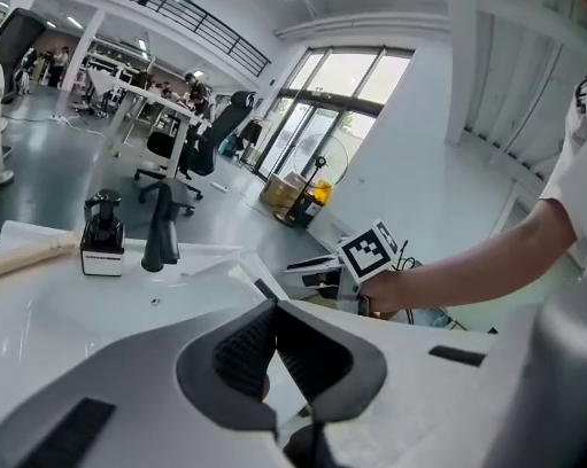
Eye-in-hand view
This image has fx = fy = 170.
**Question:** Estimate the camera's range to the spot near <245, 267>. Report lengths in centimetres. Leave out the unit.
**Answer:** 44.6

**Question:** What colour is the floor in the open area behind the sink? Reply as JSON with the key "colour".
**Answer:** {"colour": "grey"}

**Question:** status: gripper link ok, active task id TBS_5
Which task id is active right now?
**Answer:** The active task id is TBS_5.

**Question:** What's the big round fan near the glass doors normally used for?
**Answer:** It's normally used to move air around and keep people cool.

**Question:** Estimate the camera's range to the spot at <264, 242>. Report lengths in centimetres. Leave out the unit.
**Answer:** 170.4

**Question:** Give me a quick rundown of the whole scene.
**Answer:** The camera looks past a dark two-jaw gripper at a white basin with a dark pump bottle beside it. On the right, a person's arm reaches in and holds a device with a black and white square marker. Behind that is a bright, high-ceilinged workspace with desks, office chairs, people in the distance and tall glass doors.

